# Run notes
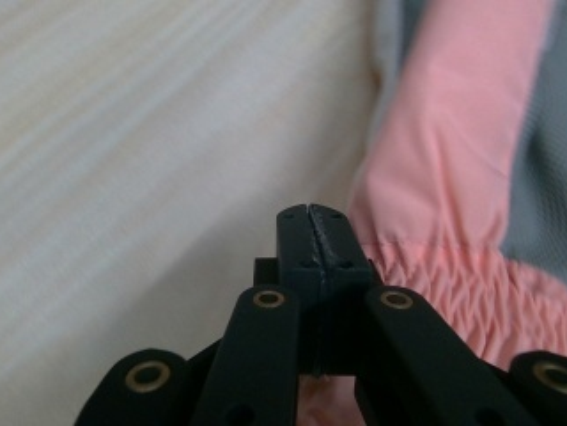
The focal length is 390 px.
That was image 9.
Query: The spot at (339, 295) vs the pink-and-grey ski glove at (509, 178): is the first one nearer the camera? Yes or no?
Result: Yes.
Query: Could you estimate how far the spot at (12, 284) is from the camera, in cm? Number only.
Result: 11.7
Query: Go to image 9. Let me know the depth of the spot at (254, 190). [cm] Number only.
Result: 13.6
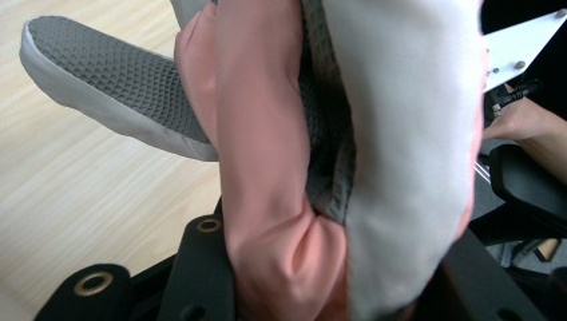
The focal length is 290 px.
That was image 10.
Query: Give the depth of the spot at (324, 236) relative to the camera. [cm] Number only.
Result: 6.1
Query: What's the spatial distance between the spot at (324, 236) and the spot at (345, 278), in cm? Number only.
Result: 1.1
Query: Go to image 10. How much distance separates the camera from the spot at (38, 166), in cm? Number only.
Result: 24.6
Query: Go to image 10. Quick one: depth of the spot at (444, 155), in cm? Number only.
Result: 5.3
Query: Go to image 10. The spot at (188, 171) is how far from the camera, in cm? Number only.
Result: 28.7
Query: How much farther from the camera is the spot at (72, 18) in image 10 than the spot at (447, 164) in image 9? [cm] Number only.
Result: 16.2
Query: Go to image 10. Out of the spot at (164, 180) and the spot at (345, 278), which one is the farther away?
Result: spot at (164, 180)
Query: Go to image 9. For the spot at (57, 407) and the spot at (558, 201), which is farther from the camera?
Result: spot at (558, 201)
